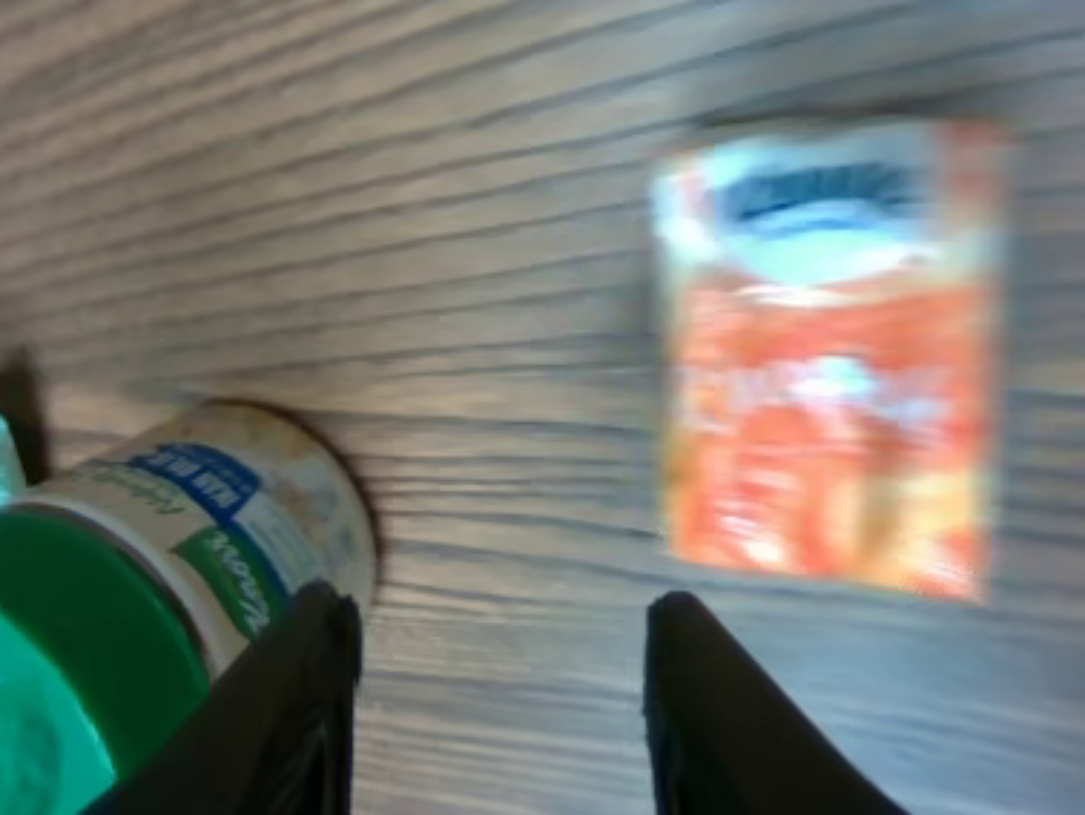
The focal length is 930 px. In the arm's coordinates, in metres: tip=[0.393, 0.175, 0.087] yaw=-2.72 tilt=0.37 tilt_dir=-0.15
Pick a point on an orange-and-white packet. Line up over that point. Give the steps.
Orange-and-white packet: at (828, 216)
Spot straight below the gripper: (673, 366)
Gap right in the picture ≈ 0.027 m
Gap up in the picture ≈ 0.035 m
Picture right, in the arm's axes = (cos(yaw), sin(yaw)) = (cos(-2.72), sin(-2.72)) = (-0.912, -0.409)
Picture up, in the arm's axes = (-sin(yaw), cos(yaw)) = (0.409, -0.912)
Move = gap right · picture right + gap up · picture up = 0.027 · (-0.912, -0.409) + 0.035 · (0.409, -0.912) = (-0.010, -0.043) m
Goal = tip + move = (0.393, 0.175) + (-0.010, -0.043) = (0.383, 0.132) m
Distance to move = √((-0.010)² + (-0.043)²) = 0.044 m
Lined up to begin with (within 0.02 m)? 0.044 ≥ 0.02, so no
